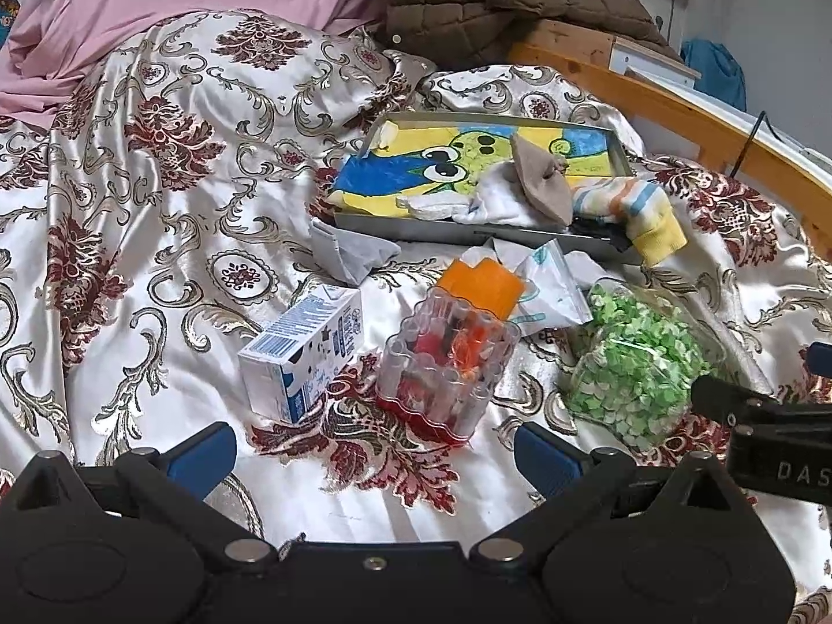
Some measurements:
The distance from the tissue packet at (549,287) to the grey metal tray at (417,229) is 17.6 centimetres.
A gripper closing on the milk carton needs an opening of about 5.9 centimetres.
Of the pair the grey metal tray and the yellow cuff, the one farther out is the grey metal tray.
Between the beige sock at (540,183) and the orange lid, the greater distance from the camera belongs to the beige sock.
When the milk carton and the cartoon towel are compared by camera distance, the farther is the cartoon towel.
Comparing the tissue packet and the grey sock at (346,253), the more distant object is the grey sock.
